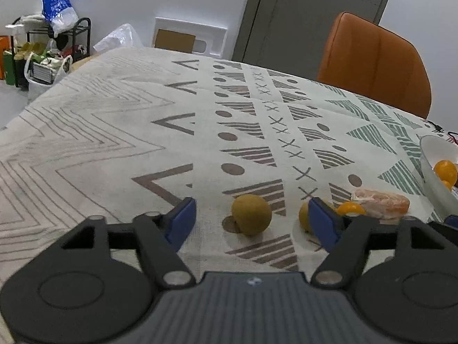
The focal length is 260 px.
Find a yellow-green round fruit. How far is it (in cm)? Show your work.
Location: (251, 212)
Opposite edges: (242, 195), (262, 231)
Size in the image = sqrt((262 - 242)**2 + (231 - 195)**2) = 41 px
Actual size ~ 2.8 cm
Distance = focal length * actual size / size in the image = 260 * 2.8 / 41 = 17.8 cm
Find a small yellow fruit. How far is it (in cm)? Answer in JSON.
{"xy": [444, 168], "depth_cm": 26.6}
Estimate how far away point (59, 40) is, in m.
1.23
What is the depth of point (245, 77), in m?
0.39
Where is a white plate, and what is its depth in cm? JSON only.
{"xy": [436, 149], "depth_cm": 32.0}
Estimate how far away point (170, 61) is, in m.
0.37
